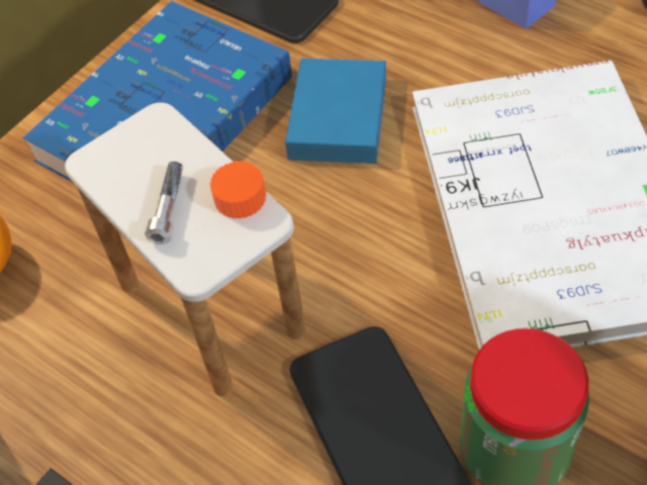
* **the jar at x=523, y=408 distance to camera:** 539 mm
* **the cap at x=238, y=189 depth:** 576 mm
* **the surface at x=518, y=471 distance to camera:** 572 mm
* **camera depth of the surface at x=99, y=91:** 806 mm
* **viewer distance to the book at x=171, y=72:** 813 mm
* **viewer distance to the surface at x=154, y=279:** 727 mm
